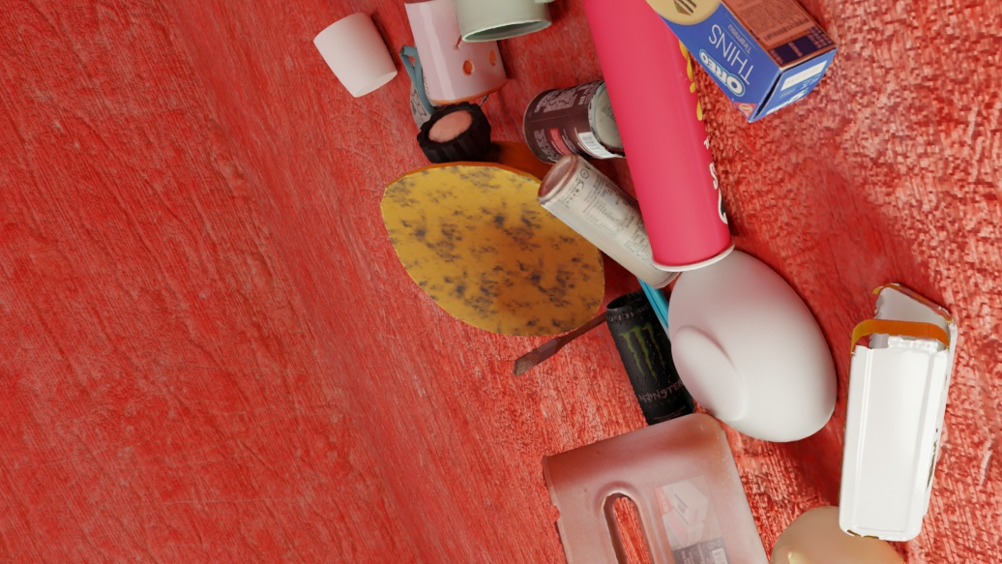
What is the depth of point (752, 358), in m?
0.71
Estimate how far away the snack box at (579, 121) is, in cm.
77.5
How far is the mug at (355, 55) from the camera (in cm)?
120.6
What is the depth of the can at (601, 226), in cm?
76.5
